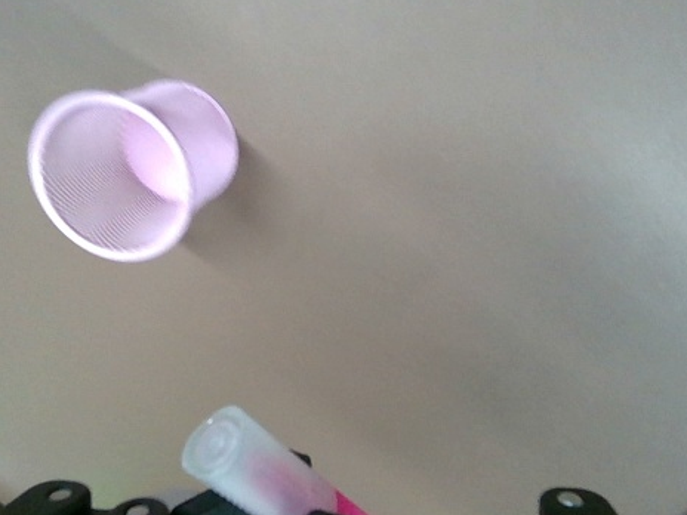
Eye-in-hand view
<question>Camera distance of the pink cup near column 129, row 169? Measure in inches. Round it.</question>
<answer>15 inches</answer>
<question>checking depth order, the point at column 399, row 126 or the point at column 74, row 307 nearer the camera?</question>
<answer>the point at column 399, row 126</answer>
<question>Camera distance of the point at column 572, row 233? Measure in inches. Round it.</question>
<answer>15 inches</answer>
<question>What's the depth of the point at column 399, row 212 in this frame? Measure in inches. Round it.</question>
<answer>15 inches</answer>
<question>For this image, is the camera closer to the point at column 148, row 320 or not, when compared with the point at column 650, row 167?</question>
<answer>no</answer>
<question>I'd like the distance from the camera to the point at column 144, row 204. Measure in inches. Round it.</question>
<answer>15 inches</answer>
<question>Distance, the point at column 572, row 233 to the pink cup near column 129, row 169? Measure in inches. Round it.</question>
<answer>12 inches</answer>
<question>how far the point at column 399, row 126 from the point at column 148, row 320
Measure in inches. Round it.</question>
<answer>10 inches</answer>
